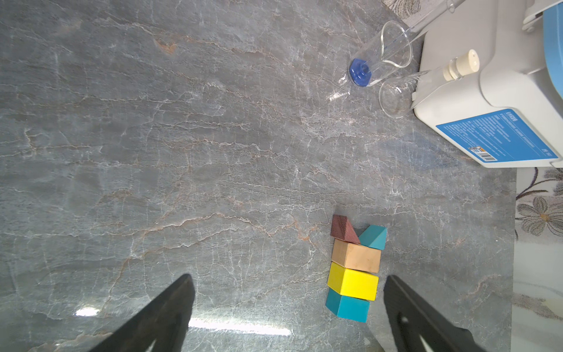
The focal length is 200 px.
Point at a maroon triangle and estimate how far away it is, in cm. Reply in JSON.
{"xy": [342, 230], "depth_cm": 25.3}
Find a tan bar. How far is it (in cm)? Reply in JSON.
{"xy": [356, 257], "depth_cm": 25.1}
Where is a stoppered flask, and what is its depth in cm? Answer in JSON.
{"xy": [399, 94], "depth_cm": 35.1}
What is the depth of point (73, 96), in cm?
17.3
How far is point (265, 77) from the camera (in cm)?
25.0
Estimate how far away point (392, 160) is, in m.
0.34
